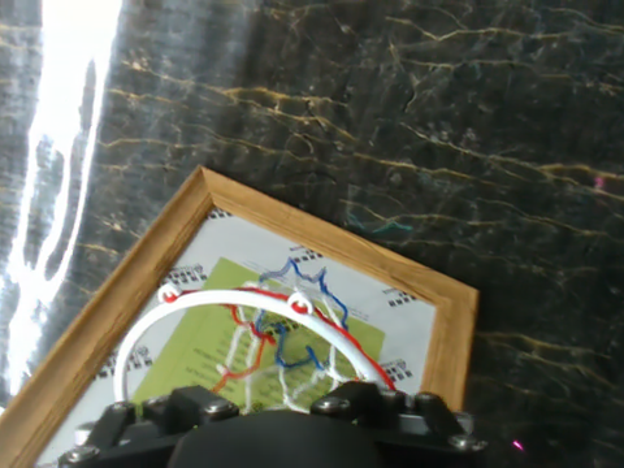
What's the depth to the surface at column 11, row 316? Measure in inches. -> 23.2 in.
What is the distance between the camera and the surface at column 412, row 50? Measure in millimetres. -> 457 mm.
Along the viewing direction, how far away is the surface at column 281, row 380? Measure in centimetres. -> 39.9 cm.
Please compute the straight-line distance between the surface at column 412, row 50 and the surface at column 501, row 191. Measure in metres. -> 0.132 m.
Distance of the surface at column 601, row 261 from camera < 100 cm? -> Yes.
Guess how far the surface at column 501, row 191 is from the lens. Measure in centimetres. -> 47.6 cm.
